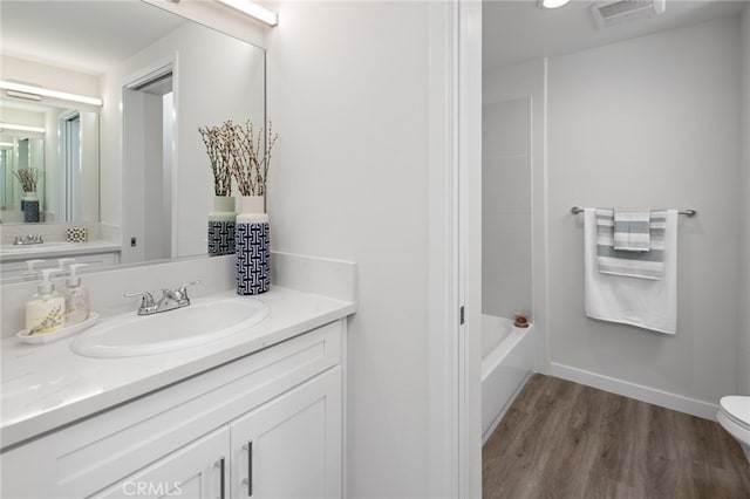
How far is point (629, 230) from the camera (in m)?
2.26
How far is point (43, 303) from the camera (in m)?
0.95
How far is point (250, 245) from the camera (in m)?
1.40
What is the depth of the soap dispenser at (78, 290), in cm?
103.2
